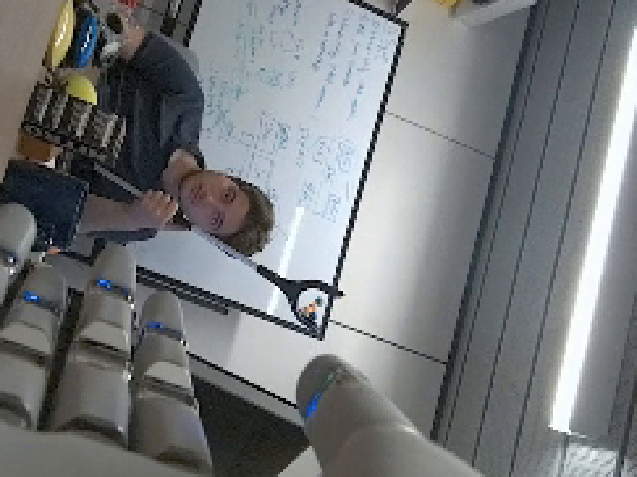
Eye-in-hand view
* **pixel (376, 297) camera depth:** 8.1 feet
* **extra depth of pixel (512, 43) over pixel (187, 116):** 4.5 feet
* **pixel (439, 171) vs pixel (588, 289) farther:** Pixel (439, 171)
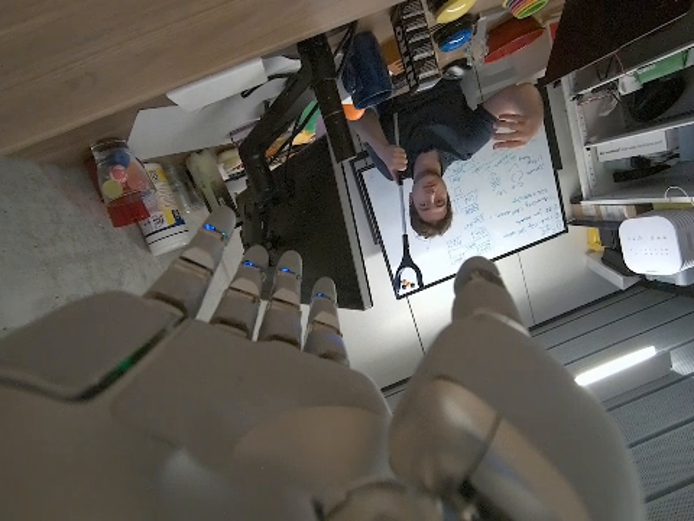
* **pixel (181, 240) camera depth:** 2.8 feet
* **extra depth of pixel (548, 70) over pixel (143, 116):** 0.7 feet
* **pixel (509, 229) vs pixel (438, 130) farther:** Pixel (509, 229)
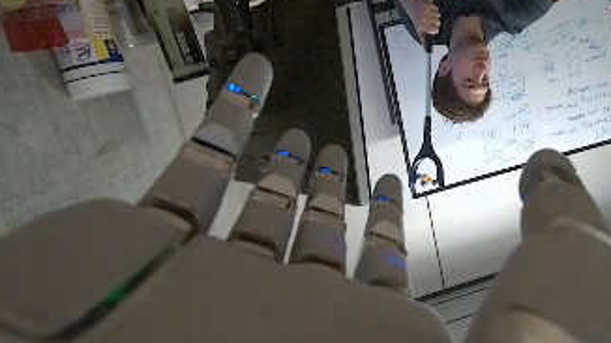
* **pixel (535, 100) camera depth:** 6.1 feet
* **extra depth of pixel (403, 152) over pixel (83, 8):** 3.5 feet
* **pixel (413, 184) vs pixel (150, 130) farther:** Pixel (413, 184)
